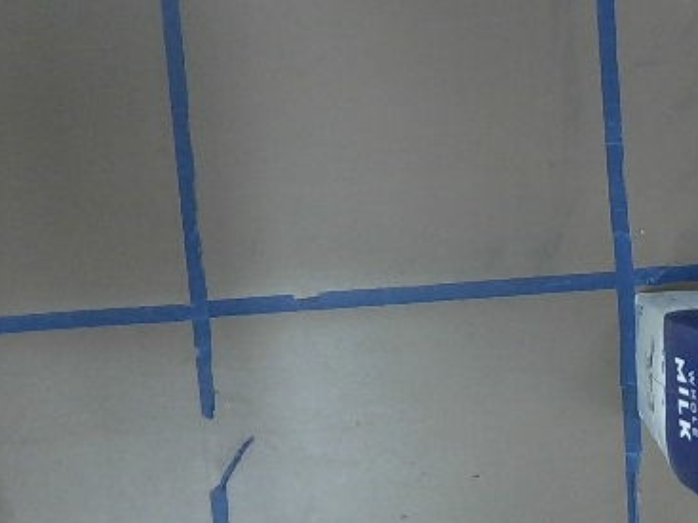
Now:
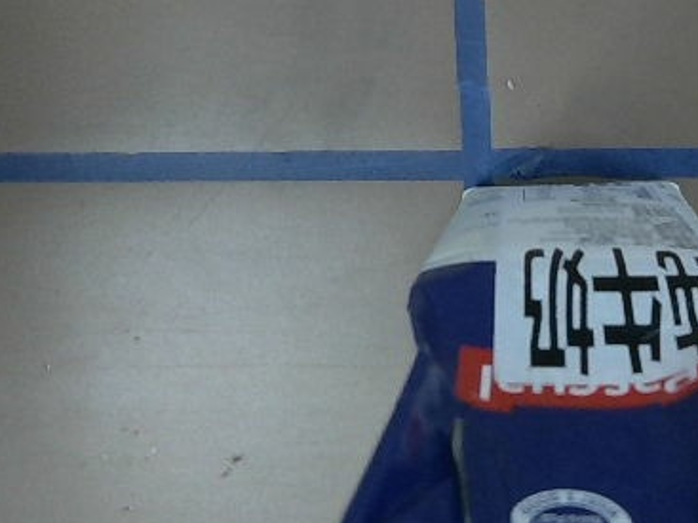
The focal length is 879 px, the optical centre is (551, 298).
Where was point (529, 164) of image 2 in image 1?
[656, 276]
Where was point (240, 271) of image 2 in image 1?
[482, 352]
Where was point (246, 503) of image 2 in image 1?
[482, 506]
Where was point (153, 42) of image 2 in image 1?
[435, 221]
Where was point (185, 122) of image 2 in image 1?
[452, 265]
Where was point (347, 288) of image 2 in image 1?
[548, 358]
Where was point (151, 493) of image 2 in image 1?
[420, 504]
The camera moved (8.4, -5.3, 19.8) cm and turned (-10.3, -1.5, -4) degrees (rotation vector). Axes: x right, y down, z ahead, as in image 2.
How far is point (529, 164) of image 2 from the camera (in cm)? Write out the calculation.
Match in image 1: (656, 276)
Lens distortion: small
Corrected for the turn = (656, 276) rotated by (10.3, 1.5, 4) degrees = (689, 124)
Parallax in x = 689 - 529 = 160 px
Pixels from centre = 689 - 551 = 138 px
Depth = (focal length * move right - pixels from centre * move ahead) / parallax = (879 * 8.4 - 138 * 19.8) / 160 = (7383.6 - 2732.4) / 160 = 4651.2 / 160 = 29.1 cm
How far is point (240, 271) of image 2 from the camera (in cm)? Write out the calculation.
Match in image 1: (482, 352)
Lens distortion: small
Corrected for the turn = (482, 352) rotated by (10.3, 1.5, 4) degrees = (507, 189)
Parallax in x = 507 - 240 = 267 px
Pixels from centre = 507 - 551 = -44 px
Depth = (focal length * move right - pixels from centre * move ahead) / parallax = (879 * 8.4 - (-44) * 19.8) / 267 = (7383.6 - (-871.2)) / 267 = 8254.8 / 267 = 30.9 cm
